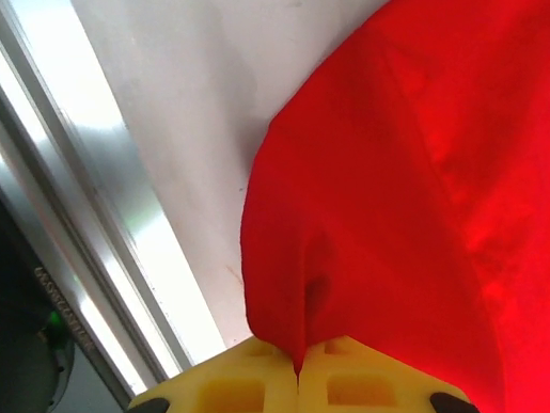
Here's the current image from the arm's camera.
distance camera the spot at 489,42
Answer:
I'd say 6.1 inches.
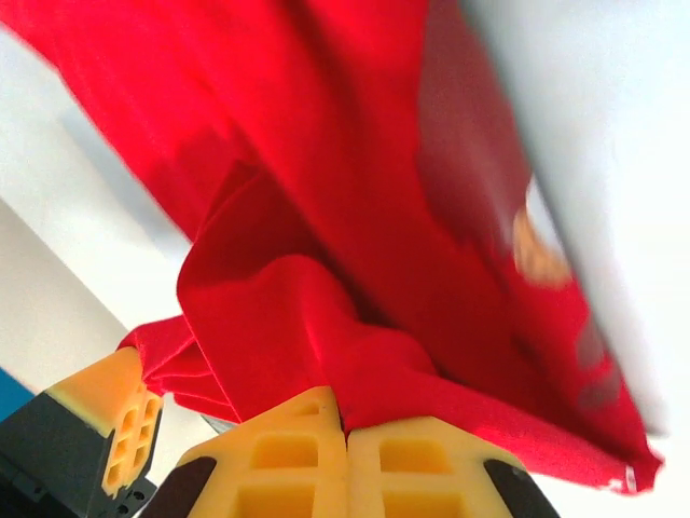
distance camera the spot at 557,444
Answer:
I'd say 4.9 inches.
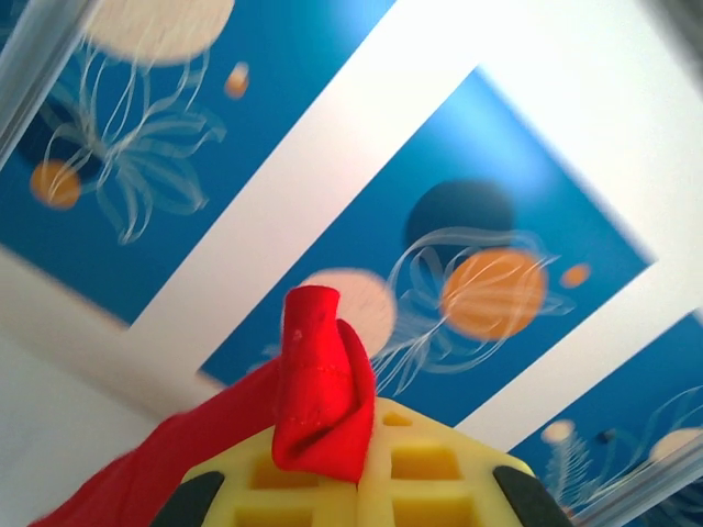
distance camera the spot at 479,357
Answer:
I'd say 28.0 inches.
